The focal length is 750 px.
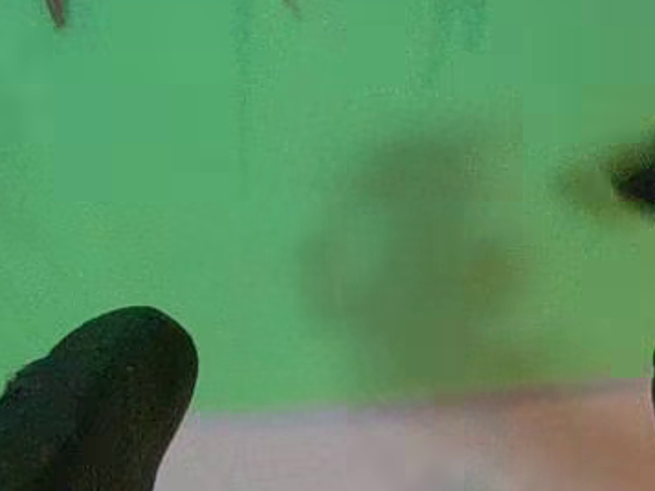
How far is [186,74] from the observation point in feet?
1.060

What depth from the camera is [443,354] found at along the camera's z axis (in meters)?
0.412

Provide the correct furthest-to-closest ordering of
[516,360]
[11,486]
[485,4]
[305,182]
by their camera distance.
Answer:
[516,360]
[305,182]
[485,4]
[11,486]

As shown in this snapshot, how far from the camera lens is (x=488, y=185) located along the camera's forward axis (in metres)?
0.350

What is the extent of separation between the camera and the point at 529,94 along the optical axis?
32.3 cm

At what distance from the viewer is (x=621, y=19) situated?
30.4 centimetres

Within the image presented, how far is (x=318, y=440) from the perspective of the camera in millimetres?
455

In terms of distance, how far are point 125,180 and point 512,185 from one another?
0.592 feet

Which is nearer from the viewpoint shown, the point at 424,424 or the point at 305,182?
the point at 305,182

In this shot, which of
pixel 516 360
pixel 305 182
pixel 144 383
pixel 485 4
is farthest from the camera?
pixel 516 360

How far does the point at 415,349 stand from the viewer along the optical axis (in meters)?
0.409

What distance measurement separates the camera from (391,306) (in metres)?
0.393

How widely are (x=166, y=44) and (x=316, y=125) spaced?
0.071 metres

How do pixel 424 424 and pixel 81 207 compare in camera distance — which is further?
pixel 424 424

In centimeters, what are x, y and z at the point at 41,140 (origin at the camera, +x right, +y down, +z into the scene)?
(-12.8, -4.7, 34.2)

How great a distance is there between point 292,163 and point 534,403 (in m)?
0.208

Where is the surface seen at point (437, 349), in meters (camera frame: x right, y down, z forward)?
(0.061, 0.058, 0.409)

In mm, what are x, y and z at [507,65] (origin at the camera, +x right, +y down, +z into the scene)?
(76, -76, 316)

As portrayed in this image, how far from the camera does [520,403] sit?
1.417ft

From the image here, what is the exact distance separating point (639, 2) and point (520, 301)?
156 millimetres

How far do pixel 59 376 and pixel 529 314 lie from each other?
1.123 ft
